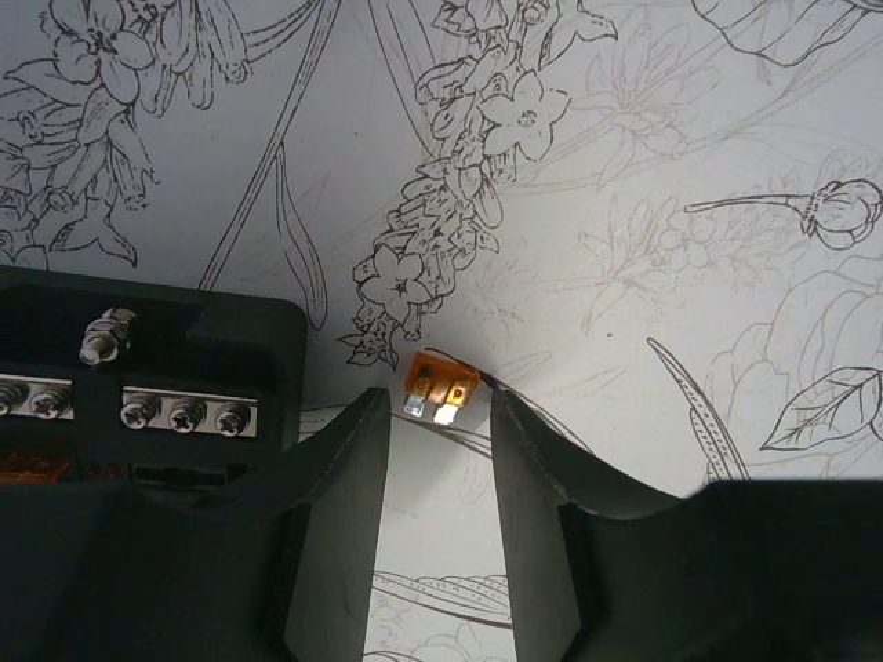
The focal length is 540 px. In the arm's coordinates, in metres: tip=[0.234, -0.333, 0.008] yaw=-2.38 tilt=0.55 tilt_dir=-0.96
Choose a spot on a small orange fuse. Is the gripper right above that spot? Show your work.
Small orange fuse: pixel (439, 382)
Where the gripper would land: (419, 393)
Error right in the picture ≈ 0.006 m
Error up in the picture ≈ 0.003 m
Picture right, in the arm's axes = (cos(yaw), sin(yaw)) = (cos(-2.38), sin(-2.38)) = (-0.724, -0.690)
Picture up, in the arm's axes = (-sin(yaw), cos(yaw)) = (0.690, -0.724)
Move = error right * picture right + error up * picture up = 0.006 * (-0.724, -0.690) + 0.003 * (0.690, -0.724) = (-0.002, -0.006) m
Target = tip + move = (0.234, -0.333) + (-0.002, -0.006) = (0.232, -0.339) m
Distance to move = sqrt((-0.002)^2 + (-0.006)^2) = 0.006 m
Lined up (within 0.02 m)? 0.006 < 0.02, so yes
